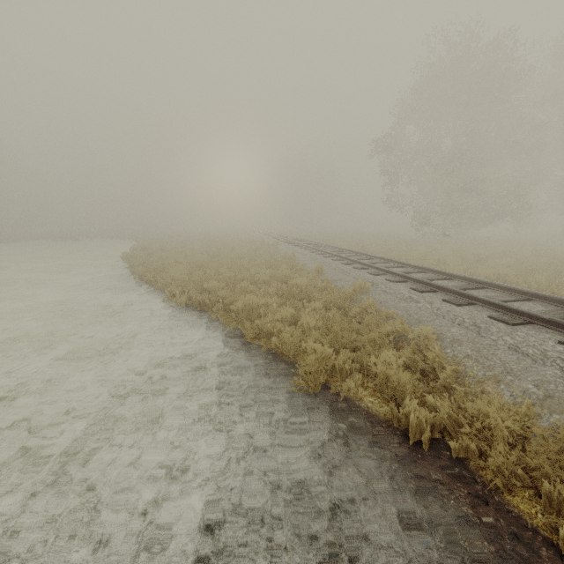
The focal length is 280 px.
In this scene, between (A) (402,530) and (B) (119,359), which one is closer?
(A) (402,530)

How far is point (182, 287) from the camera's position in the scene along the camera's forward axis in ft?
34.5

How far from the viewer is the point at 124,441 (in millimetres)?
3760

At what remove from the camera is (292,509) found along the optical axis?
9.04ft

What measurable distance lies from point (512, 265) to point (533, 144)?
2126 centimetres

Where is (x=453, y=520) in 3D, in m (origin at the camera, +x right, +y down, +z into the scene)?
(1.55, 2.16, 2.55)

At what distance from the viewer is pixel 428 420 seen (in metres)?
3.39

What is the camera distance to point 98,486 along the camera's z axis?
10.3 ft

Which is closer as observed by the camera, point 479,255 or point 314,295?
point 314,295

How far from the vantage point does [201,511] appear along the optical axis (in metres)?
2.80

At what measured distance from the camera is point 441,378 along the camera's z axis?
4.05 metres

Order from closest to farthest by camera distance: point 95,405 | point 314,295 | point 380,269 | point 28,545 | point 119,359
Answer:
point 28,545
point 95,405
point 119,359
point 314,295
point 380,269

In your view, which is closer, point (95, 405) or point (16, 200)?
point (95, 405)

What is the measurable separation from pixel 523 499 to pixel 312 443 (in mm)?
2089

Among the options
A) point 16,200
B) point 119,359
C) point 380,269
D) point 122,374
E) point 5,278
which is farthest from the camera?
point 16,200

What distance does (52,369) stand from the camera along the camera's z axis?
5684 mm

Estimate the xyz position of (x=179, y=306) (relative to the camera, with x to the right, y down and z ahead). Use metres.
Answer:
(-3.27, 0.77, 8.98)

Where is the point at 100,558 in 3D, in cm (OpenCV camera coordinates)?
(-159, 241, 246)

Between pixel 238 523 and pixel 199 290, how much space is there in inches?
295

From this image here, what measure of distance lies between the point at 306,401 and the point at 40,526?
3.17m

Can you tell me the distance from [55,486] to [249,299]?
4937 mm

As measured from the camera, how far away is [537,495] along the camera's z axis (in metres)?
2.68
